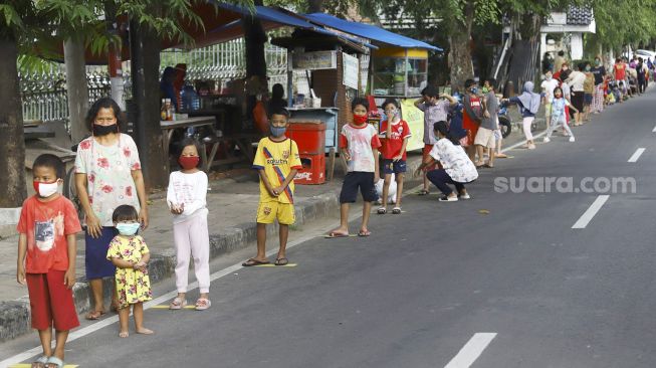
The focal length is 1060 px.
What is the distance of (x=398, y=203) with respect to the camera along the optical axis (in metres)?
13.8

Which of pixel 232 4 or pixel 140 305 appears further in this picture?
pixel 232 4

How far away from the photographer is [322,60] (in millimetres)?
17406

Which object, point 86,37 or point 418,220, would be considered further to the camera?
point 418,220

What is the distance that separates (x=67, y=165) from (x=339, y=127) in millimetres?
6115

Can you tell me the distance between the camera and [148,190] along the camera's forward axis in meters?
14.4

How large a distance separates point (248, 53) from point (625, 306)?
12.9 m

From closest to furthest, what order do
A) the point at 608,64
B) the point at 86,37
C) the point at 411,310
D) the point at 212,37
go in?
the point at 411,310 → the point at 86,37 → the point at 212,37 → the point at 608,64

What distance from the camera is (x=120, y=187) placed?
805cm

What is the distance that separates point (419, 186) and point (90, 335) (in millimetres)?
9528

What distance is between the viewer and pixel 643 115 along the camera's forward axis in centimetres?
3238

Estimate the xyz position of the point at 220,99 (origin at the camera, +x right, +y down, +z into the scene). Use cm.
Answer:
(-197, -156, 1942)

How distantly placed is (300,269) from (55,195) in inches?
140

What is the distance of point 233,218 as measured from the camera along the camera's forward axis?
1248 cm

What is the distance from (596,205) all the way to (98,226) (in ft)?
25.5

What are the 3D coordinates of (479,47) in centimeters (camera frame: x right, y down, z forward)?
(578, -519, 4031)

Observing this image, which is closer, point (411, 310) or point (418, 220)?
point (411, 310)

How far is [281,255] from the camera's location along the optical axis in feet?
33.8

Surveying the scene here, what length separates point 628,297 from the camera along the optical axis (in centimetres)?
841

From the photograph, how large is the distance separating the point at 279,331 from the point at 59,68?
1316cm

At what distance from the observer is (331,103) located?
18.4 metres

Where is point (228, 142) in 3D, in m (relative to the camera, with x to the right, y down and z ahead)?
(-1.68, -0.70, 17.88)

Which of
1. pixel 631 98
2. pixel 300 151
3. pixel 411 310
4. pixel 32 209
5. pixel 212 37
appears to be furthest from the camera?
pixel 631 98
